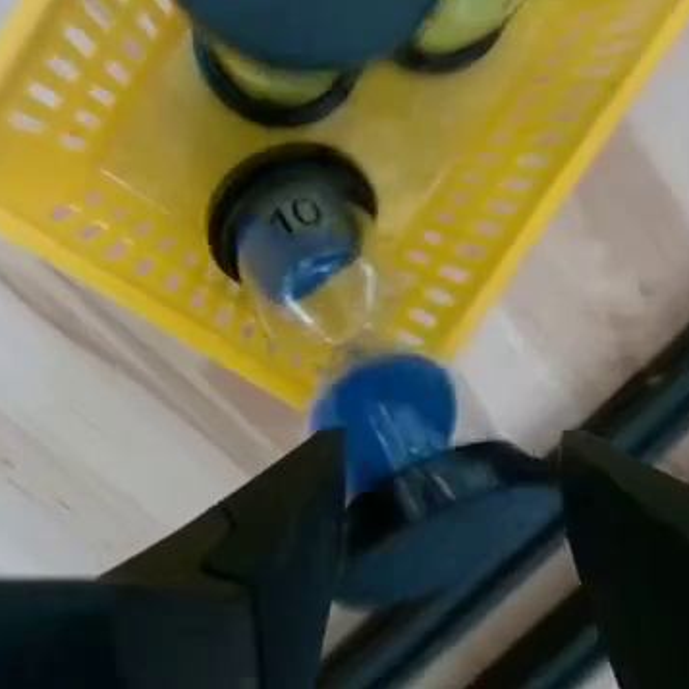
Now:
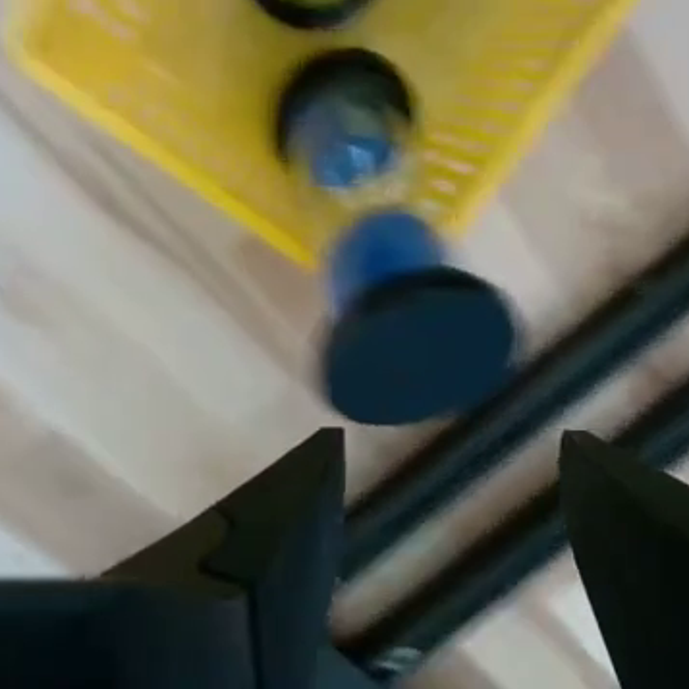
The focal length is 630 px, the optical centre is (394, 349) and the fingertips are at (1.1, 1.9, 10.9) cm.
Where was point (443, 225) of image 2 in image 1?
[437, 350]
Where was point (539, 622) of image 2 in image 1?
out of view
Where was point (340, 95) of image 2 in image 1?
[298, 198]
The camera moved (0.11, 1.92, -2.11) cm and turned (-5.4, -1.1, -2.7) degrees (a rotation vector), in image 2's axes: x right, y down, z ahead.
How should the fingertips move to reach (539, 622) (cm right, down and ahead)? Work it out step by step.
Match in image 1: out of view, so can't triangulate
Estimated depth ≈ 29.1 cm
Right of the camera = (x - centre x) * depth / focal length = (539 - 394) * 29.1 / 630 = 6.7 cm
Down from the camera = (y - centre y) * depth / focal length = (622 - 349) * 29.1 / 630 = 12.6 cm
Offset = (right, down, depth) - fingertips = (6.7, 12.6, 29.1) - (1.1, 1.9, 10.9) = (5.6, 10.7, 18.2) cm
Between the fingers? no
